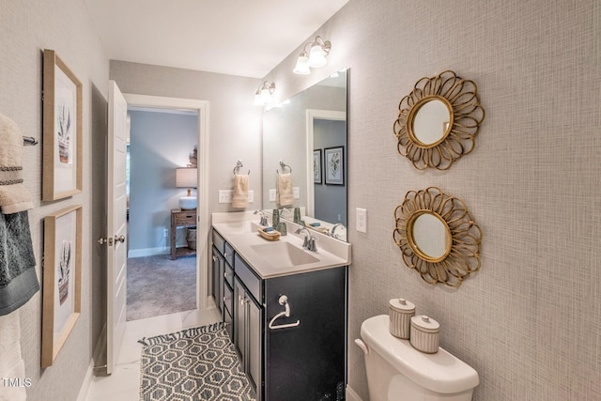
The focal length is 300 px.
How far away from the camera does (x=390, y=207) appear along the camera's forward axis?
1.43m

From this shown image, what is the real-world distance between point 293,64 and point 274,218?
1.26 meters

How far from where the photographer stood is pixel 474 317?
1.06 metres

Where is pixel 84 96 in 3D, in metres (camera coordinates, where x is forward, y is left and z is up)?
(1.74, 1.24, 0.60)

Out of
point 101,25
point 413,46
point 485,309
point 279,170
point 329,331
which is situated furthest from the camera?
point 279,170

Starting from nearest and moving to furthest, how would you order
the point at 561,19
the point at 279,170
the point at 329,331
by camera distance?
1. the point at 561,19
2. the point at 329,331
3. the point at 279,170

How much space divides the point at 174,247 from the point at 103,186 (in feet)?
8.21

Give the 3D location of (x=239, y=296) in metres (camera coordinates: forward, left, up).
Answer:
(1.96, 0.39, -0.62)

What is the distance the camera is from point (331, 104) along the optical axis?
1.90 m

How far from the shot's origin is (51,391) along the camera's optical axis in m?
1.26

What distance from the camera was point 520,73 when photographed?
3.00 feet

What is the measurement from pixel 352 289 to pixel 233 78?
2344 millimetres

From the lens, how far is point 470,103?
1.05 meters

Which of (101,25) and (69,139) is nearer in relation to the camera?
(69,139)

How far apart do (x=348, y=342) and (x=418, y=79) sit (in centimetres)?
142

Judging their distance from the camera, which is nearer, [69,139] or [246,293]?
[69,139]

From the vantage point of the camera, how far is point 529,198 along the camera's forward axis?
897 millimetres

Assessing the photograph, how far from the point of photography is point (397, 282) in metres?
1.39

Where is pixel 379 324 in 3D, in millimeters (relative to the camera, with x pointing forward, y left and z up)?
(1271, -332, -519)

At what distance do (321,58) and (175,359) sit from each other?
7.50 ft

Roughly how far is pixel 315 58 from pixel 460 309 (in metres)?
1.51

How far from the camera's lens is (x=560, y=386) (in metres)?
0.83

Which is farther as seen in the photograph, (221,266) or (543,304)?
(221,266)
